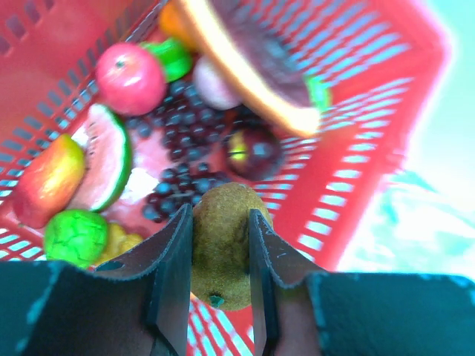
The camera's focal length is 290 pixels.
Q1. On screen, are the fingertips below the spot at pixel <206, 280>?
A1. no

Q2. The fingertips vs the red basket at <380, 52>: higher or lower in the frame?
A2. lower

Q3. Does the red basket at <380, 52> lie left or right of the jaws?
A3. right

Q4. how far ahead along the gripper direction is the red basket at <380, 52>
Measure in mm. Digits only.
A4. 243

